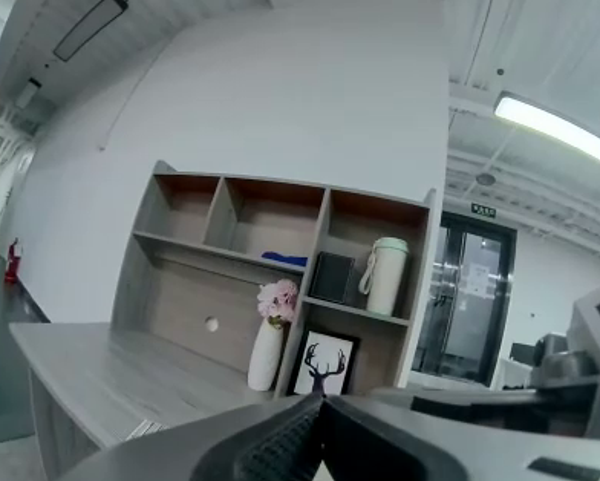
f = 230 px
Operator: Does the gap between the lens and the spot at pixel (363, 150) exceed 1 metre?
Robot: No.
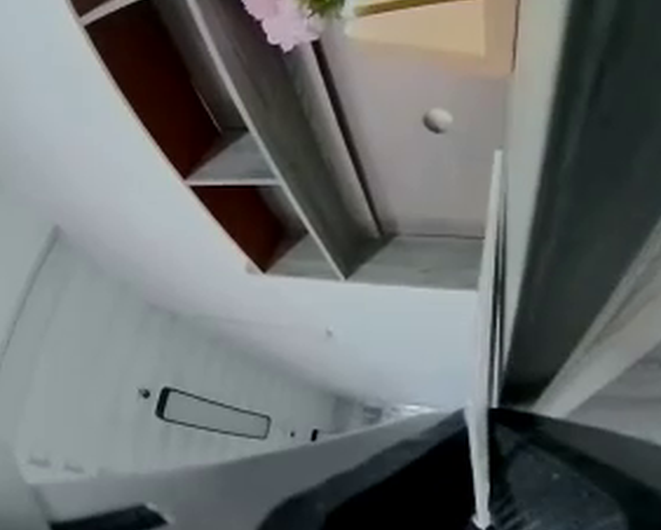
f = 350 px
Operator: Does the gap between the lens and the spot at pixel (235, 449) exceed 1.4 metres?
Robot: Yes.
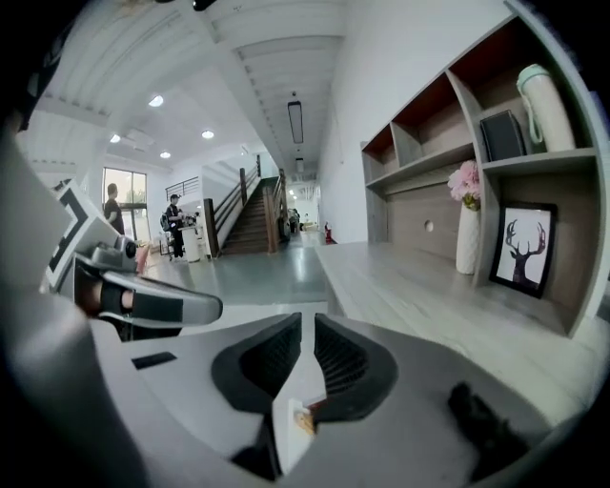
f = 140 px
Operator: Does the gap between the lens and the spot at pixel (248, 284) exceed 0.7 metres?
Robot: Yes.
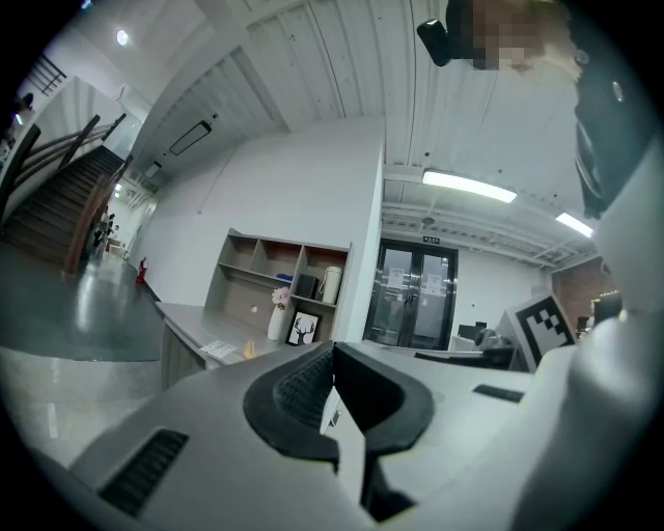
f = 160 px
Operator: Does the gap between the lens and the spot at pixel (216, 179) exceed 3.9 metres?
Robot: No.
